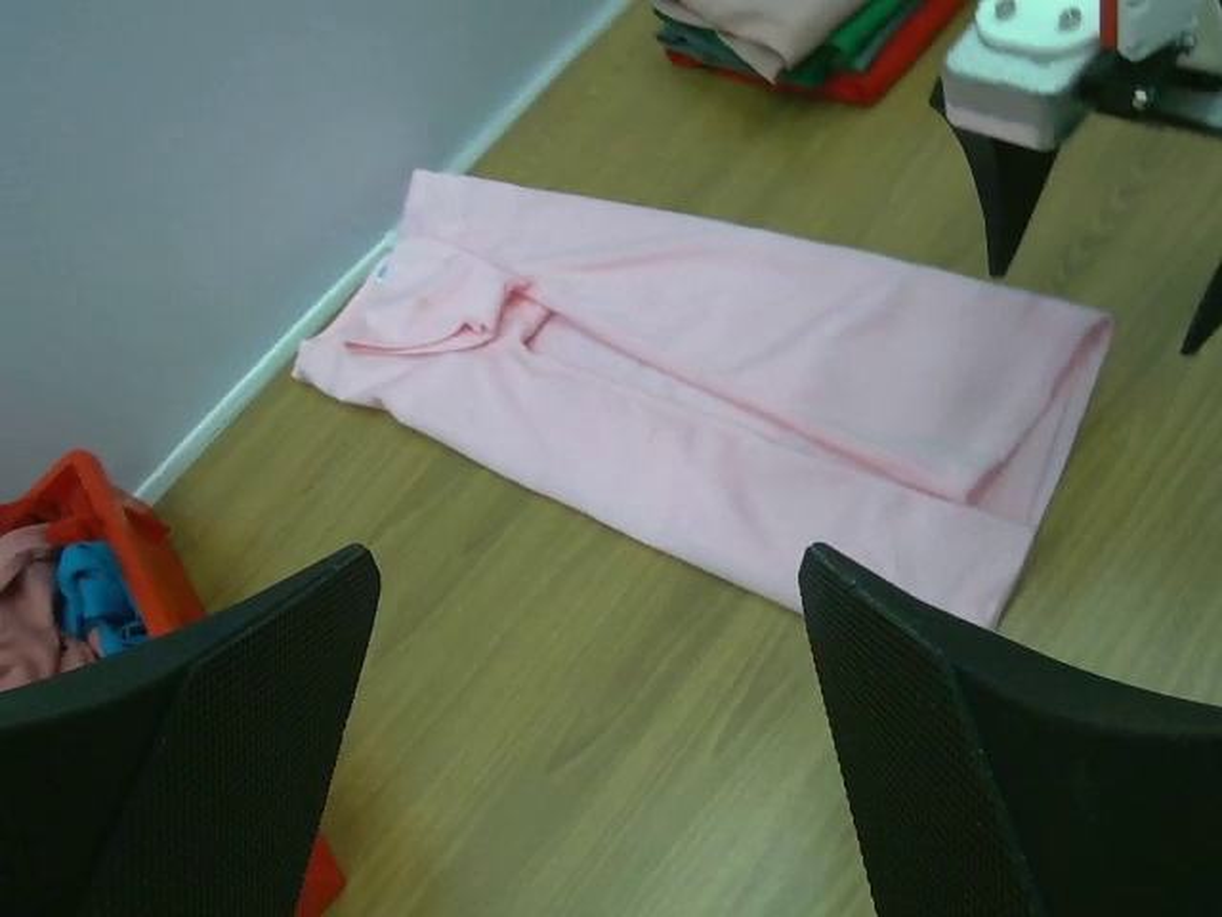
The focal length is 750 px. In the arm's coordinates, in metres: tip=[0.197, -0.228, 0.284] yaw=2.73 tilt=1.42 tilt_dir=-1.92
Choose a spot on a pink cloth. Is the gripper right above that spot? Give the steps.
Pink cloth: at (745, 396)
Going straight down, the gripper lands at: (808, 764)
Offset right in the picture ≈ -0.008 m
Offset up in the picture ≈ 0.217 m
Picture right, in the arm's axes = (cos(yaw), sin(yaw)) = (cos(2.73), sin(2.73)) = (-0.916, 0.400)
Picture up, in the arm's axes = (-sin(yaw), cos(yaw)) = (-0.400, -0.916)
Move = offset right × picture right + offset up × picture up = -0.008 × (-0.916, 0.400) + 0.217 × (-0.400, -0.916) = (-0.079, -0.202) m
Goal = tip + move = (0.197, -0.228) + (-0.079, -0.202) = (0.118, -0.430) m
Length of the move = √((-0.079)² + (-0.202)²) = 0.217 m
Lined up (within 0.02 m)? 0.217 ≥ 0.02, so no
